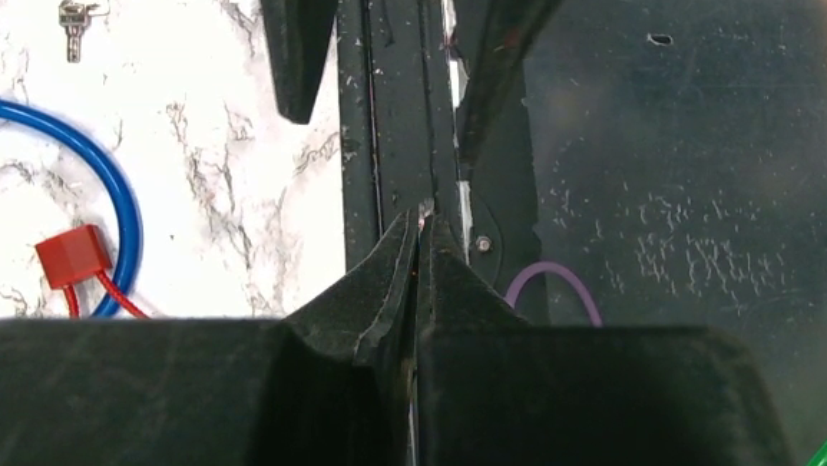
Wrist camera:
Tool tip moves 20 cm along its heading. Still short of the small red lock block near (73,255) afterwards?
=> no
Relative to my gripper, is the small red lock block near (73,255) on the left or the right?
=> left
